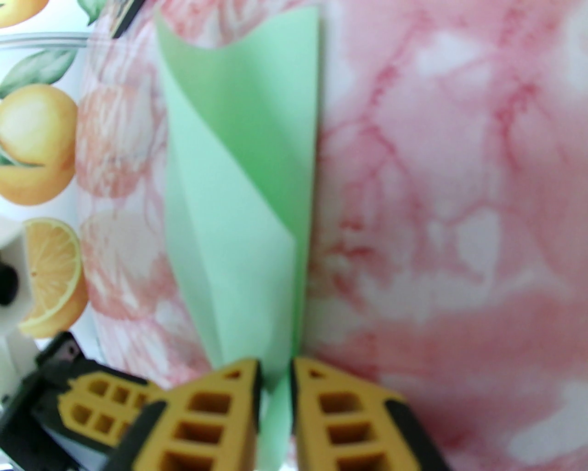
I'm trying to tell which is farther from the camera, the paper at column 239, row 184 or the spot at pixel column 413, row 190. My answer is the paper at column 239, row 184.
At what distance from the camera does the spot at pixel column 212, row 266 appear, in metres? The spot at pixel column 212, row 266 sits about 0.129 metres away.
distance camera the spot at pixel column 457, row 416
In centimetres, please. About 5.6 centimetres from the camera.
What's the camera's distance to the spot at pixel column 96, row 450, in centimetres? It's 7.2 centimetres away.
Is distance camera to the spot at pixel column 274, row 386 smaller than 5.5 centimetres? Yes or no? No.
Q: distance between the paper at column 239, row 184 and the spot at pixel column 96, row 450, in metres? About 0.118 metres, straight-line.
